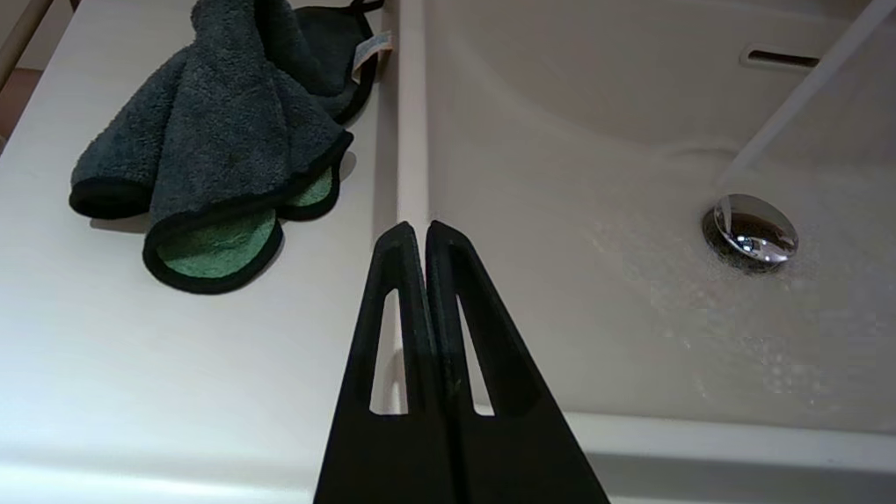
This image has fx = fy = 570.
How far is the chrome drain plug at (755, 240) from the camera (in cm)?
39.9
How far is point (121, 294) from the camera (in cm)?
30.7
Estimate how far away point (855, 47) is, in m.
0.43
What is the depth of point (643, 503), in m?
0.26
